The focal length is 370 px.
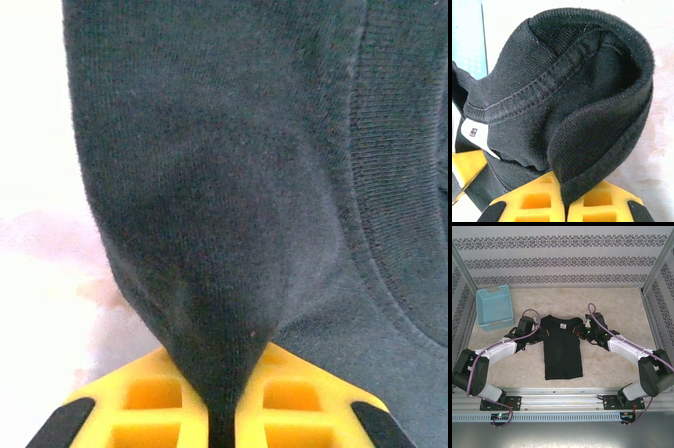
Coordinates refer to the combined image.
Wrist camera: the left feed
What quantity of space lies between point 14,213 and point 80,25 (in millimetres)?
116

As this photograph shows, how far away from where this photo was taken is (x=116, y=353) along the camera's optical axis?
0.17 meters

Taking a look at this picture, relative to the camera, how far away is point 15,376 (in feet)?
0.48

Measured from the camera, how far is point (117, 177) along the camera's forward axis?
6.1cm

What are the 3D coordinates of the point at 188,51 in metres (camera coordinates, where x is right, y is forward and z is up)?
(-0.006, 0.065, 0.031)

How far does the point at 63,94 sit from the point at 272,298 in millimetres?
147

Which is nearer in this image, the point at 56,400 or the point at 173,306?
the point at 173,306

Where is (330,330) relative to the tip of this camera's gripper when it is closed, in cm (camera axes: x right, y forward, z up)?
(3.5, 2.8, 0.0)

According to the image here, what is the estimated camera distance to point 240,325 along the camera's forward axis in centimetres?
6.4

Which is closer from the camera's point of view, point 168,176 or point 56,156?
point 168,176

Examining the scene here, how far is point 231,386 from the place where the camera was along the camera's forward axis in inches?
2.72

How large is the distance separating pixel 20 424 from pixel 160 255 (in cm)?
13.2

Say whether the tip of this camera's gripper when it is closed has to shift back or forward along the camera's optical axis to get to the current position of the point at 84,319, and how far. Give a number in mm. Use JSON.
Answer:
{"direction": "forward", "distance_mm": 72}

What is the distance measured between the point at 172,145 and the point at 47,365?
13.3cm

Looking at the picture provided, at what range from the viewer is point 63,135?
16.5cm

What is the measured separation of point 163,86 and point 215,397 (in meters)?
0.06

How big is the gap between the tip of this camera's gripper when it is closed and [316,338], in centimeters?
4.3

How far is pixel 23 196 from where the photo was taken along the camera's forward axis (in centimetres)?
15.2

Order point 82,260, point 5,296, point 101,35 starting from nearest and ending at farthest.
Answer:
1. point 101,35
2. point 5,296
3. point 82,260

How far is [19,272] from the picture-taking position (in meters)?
0.15

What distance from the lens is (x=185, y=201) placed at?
0.07 meters

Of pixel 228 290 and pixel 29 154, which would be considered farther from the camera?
pixel 29 154

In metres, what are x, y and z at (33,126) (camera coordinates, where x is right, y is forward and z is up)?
(-0.082, 0.157, 0.042)

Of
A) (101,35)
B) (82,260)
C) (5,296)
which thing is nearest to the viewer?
(101,35)

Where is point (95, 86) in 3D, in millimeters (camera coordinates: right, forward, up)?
(-20, 58, 22)

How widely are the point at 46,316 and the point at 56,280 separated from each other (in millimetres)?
16

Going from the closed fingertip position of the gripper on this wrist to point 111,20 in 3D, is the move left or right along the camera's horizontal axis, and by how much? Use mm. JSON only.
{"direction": "left", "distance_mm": 17}
